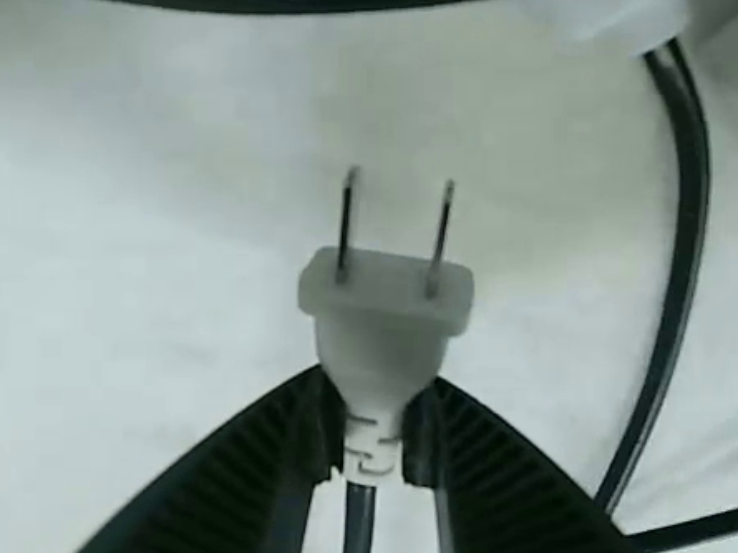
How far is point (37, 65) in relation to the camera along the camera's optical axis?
0.120 m

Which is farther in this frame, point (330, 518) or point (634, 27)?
point (330, 518)

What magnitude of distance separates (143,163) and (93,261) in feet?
0.075

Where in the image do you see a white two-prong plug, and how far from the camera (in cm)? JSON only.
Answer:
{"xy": [385, 319], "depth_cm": 11.8}

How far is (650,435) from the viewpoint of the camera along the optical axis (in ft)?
0.553

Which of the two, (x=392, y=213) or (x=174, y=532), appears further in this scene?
(x=392, y=213)

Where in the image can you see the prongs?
(344, 228)

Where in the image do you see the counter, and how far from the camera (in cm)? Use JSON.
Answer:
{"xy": [67, 299], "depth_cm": 14.4}

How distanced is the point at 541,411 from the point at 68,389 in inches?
3.92

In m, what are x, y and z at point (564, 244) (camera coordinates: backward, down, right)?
(-0.142, -0.006, 0.037)

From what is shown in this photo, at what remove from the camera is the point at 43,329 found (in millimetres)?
147

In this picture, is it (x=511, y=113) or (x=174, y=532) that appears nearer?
(x=174, y=532)

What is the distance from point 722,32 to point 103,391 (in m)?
0.135

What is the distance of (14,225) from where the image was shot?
13.4cm

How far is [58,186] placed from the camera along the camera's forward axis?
130mm

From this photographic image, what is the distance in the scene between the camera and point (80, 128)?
12.5cm

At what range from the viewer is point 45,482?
165mm

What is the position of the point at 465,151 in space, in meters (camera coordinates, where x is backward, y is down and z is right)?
(-0.130, -0.022, 0.017)

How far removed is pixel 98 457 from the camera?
0.538ft

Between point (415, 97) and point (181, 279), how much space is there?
5.5 cm
